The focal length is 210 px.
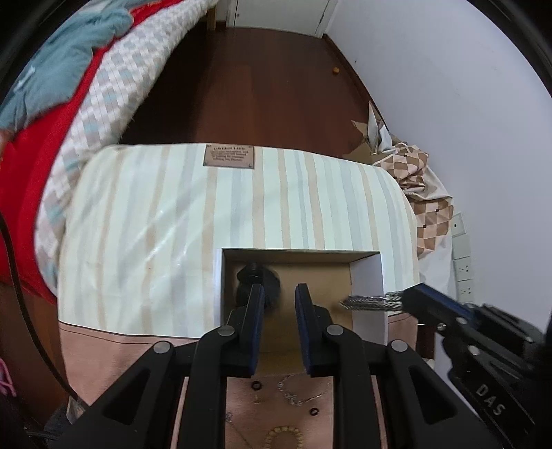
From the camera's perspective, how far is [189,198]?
0.265 metres

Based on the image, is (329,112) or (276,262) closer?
(276,262)

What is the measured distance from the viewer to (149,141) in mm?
760

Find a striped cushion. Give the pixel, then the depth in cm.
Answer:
[172, 214], 25.5 cm

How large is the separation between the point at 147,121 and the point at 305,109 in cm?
82.1

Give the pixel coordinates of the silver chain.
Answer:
[362,300]

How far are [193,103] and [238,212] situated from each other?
3.092ft

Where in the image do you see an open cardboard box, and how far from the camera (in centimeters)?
(366, 276), 24.6 centimeters

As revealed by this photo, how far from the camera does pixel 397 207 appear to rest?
331 mm

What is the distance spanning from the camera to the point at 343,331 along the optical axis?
78 millimetres

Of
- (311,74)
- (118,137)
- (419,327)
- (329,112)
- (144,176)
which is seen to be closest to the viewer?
(144,176)

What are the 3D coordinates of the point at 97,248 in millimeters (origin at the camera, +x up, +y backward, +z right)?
(-20, -216, -253)

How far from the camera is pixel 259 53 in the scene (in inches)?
43.62

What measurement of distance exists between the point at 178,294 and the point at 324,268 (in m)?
0.191

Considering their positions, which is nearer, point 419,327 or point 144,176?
point 144,176

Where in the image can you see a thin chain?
(299, 403)

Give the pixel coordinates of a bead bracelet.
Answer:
(283,435)

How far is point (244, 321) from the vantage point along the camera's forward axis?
90 mm

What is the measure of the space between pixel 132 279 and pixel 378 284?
0.995ft

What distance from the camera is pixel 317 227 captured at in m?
0.295

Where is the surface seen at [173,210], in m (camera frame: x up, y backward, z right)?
(0.031, -0.256, -0.139)

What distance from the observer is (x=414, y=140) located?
81.1 centimetres
